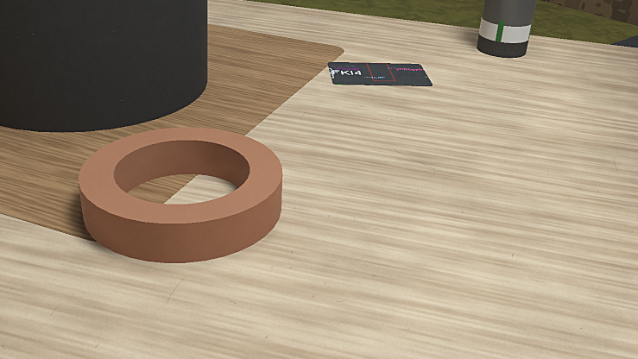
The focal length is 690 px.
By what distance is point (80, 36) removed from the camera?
0.445 m

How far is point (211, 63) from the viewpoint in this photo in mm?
611

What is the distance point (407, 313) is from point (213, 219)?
0.106m

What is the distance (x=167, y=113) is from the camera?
0.510 metres

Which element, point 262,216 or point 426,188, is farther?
point 426,188

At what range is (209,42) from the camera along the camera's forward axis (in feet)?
2.169

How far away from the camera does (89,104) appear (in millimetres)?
470

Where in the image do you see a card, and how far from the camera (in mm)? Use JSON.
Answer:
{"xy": [378, 74], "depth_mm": 605}

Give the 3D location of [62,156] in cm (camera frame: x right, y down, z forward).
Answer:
(-16.7, -1.5, 44.5)

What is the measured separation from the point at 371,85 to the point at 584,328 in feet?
1.014

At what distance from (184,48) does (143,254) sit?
7.97 inches

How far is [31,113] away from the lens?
46.8 centimetres

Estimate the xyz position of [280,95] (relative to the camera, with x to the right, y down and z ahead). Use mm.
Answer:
(-31, -68, 555)

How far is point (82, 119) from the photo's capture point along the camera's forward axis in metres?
0.474

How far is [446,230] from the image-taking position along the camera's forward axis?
0.393 m

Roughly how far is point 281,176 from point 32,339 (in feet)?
0.506
